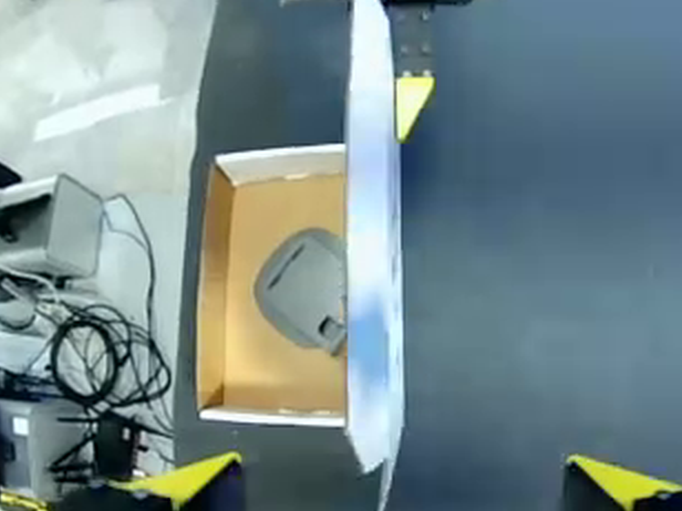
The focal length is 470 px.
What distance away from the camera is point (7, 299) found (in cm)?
101.3

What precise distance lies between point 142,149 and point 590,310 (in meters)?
1.352

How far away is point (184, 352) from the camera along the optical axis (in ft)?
1.194

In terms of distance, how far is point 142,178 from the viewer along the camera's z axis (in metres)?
1.303

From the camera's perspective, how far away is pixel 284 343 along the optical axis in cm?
35.1

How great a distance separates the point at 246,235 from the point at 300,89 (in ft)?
0.483

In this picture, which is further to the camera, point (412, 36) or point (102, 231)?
point (102, 231)

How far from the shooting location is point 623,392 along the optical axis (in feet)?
1.004

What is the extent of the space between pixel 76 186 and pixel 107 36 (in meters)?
0.905

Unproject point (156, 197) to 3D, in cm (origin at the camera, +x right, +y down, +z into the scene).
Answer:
(-49.9, -15.8, 117.4)

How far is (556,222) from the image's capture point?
350 millimetres

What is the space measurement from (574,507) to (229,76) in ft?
1.479

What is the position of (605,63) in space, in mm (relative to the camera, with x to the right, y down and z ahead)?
(260, -202, 386)

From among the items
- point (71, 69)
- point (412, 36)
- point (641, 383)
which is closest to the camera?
point (412, 36)

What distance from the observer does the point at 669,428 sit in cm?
29.1

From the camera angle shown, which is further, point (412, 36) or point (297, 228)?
point (297, 228)

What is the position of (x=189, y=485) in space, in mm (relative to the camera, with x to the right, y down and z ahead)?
(-34, 49, 88)

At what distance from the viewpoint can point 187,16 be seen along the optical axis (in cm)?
149.3

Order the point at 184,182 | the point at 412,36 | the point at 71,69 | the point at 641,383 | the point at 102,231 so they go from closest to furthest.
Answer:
the point at 412,36 → the point at 641,383 → the point at 102,231 → the point at 184,182 → the point at 71,69

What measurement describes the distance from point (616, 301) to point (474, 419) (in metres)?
0.150

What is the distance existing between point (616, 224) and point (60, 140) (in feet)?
5.575

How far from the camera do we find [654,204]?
1.123 feet

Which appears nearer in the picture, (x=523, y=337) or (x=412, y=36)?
(x=412, y=36)
